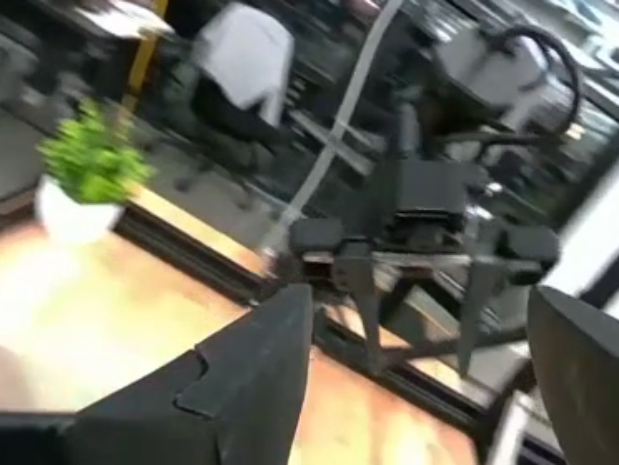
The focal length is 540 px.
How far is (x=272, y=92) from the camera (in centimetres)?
344.8

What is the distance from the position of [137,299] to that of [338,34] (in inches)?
122.56

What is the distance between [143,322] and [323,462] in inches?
11.01

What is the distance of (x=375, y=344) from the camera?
1.273 ft

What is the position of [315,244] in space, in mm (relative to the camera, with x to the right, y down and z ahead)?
(5, 8, 386)

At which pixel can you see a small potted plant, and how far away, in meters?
[89,172], 0.693 meters

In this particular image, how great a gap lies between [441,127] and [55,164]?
1.723 ft

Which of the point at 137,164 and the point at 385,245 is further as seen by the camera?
the point at 137,164

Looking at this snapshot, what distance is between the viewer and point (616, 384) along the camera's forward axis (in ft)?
0.224

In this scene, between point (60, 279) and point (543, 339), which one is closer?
point (543, 339)

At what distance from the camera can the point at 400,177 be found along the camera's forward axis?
349mm

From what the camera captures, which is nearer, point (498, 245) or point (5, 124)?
point (498, 245)

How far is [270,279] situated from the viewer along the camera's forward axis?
36.89 inches

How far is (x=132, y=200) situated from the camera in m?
0.914

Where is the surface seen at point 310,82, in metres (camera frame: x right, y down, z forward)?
(0.012, -1.010, 3.613)

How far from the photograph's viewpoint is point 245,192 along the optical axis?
11.967ft

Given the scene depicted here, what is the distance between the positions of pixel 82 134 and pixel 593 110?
11.585 ft

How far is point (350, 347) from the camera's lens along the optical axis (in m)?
0.862
